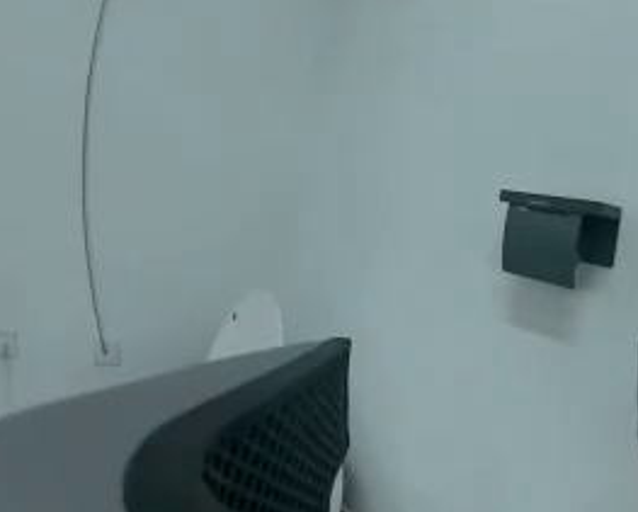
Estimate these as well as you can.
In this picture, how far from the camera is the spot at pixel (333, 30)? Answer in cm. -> Approximately 133.3 centimetres
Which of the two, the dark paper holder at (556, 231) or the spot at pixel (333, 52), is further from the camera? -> The spot at pixel (333, 52)
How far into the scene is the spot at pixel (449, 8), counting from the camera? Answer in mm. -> Approximately 779 millimetres
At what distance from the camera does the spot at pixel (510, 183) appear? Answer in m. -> Approximately 0.612 metres
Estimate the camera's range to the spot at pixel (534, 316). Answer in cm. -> Approximately 56.9 centimetres
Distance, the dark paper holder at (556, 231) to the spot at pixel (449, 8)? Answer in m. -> Approximately 0.711 metres
